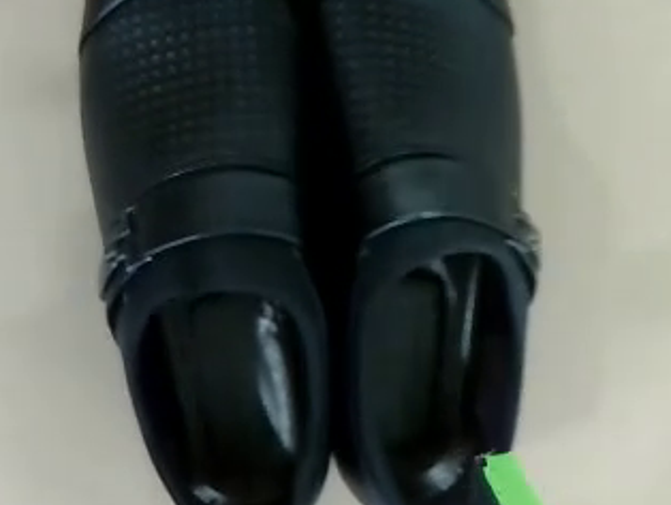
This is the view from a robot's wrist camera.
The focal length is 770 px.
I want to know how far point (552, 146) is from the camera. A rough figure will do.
34 cm
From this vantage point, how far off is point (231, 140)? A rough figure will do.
25 cm
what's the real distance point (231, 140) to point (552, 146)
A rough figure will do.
16 cm
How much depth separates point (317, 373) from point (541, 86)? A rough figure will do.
8 cm
